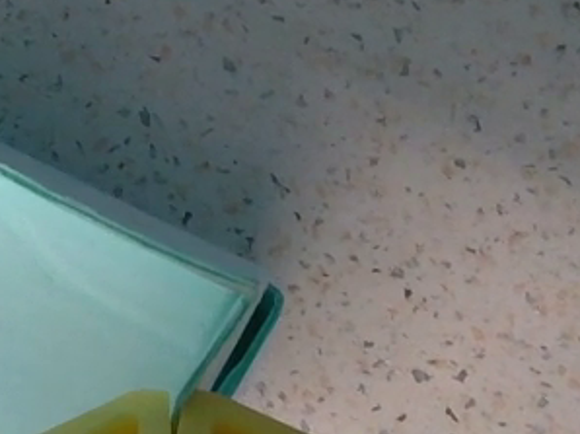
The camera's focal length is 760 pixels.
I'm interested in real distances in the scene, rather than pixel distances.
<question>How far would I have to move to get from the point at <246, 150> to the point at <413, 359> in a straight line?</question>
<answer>6.8 cm</answer>
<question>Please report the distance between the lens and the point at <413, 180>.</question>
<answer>20.1 cm</answer>
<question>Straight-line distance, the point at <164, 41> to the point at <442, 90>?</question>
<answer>7.3 cm</answer>
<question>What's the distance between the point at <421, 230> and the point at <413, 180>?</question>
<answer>1.3 cm</answer>
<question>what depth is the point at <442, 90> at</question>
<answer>19.9 cm</answer>
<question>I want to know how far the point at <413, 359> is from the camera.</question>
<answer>20.5 cm</answer>
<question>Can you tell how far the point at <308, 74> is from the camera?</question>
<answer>20.0 cm</answer>
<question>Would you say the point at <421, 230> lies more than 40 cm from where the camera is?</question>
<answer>nope</answer>
